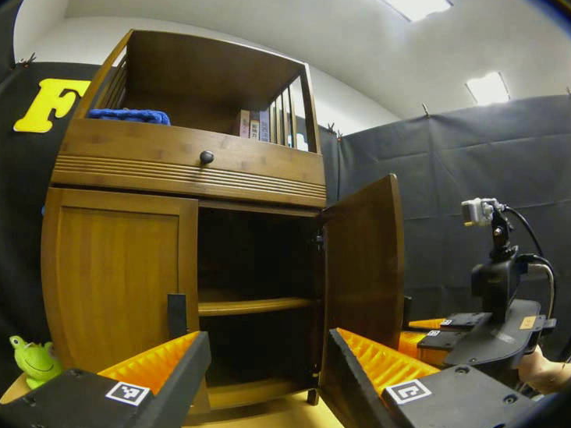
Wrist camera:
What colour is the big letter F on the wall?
The letter F is yellow.
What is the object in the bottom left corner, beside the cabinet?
A green frog toy
Q: distance between the point at (340, 217) and the point at (318, 187)? Answer in cm. Format: JSON
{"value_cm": 11}
What's the spatial distance between the point at (188, 327) and the tall brown wooden shoe cabinet near (188, 245)? Answer in cm. Format: JSON
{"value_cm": 16}
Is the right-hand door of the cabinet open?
Yes, it is open.
